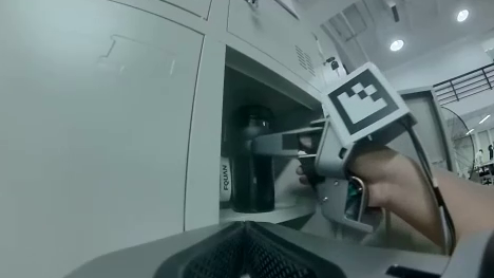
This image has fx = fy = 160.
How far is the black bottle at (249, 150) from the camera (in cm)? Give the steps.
Real span ≈ 18.7 cm
Edge pixels: (248, 106), (252, 211)
Span in the image = √((252 − 248)² + (211 − 106)²) = 105 px
Distance = focal length × real span / span in the image = 160 × 18.7 / 105 = 28.5 cm
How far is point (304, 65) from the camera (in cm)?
32.8
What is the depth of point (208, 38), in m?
0.17
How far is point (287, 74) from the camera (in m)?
0.26
